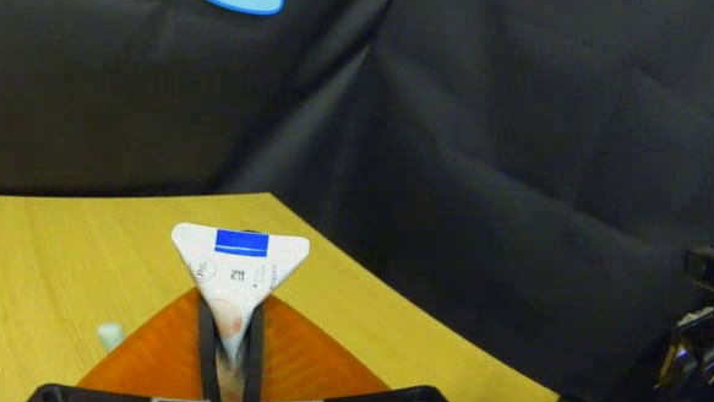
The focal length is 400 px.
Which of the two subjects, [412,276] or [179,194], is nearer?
[179,194]

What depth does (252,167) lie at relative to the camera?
717 mm

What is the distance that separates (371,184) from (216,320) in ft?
2.47

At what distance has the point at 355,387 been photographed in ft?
0.30

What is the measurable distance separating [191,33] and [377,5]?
0.44m

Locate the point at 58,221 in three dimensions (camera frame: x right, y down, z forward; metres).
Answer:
(-0.364, 0.047, 0.387)

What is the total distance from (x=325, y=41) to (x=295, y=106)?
15.4cm

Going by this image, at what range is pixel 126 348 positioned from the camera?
0.09 m

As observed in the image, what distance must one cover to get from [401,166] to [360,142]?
0.355 ft

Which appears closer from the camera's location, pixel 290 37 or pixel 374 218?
pixel 290 37

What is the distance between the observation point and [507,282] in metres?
0.76

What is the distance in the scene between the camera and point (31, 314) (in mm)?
259

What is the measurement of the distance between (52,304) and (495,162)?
0.74 meters

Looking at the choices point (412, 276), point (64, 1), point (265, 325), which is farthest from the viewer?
point (412, 276)

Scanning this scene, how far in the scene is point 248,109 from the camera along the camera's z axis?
2.068 feet

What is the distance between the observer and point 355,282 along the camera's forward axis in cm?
58.7

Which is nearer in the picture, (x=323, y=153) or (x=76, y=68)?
(x=76, y=68)

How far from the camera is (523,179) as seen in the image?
2.367 feet

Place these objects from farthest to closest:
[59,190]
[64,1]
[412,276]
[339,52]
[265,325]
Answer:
1. [412,276]
2. [339,52]
3. [59,190]
4. [64,1]
5. [265,325]

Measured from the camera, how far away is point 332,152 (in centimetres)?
84.7

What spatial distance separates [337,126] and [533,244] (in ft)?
1.64

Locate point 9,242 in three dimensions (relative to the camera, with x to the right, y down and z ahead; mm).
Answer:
(-372, 76, 308)

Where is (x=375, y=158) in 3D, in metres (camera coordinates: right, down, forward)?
(0.041, -0.101, 0.844)
